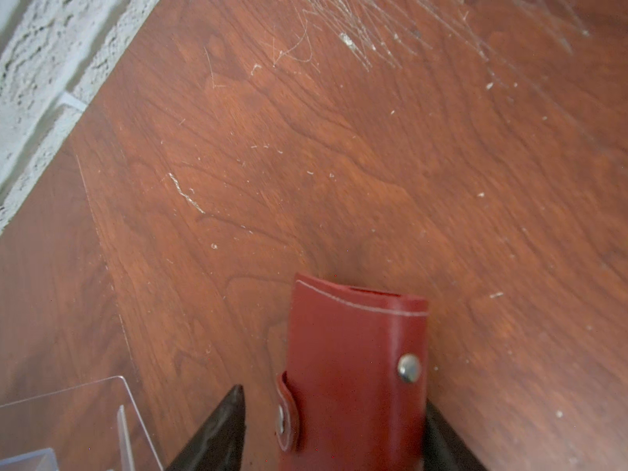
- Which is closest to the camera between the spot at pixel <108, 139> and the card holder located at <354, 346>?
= card holder located at <354, 346>
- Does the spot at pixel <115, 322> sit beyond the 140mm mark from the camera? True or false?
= True.
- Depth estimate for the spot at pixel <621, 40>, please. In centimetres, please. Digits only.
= 10.1
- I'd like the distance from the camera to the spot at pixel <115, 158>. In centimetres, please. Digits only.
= 25.3
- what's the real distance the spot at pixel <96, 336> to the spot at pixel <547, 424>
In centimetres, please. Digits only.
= 29.6
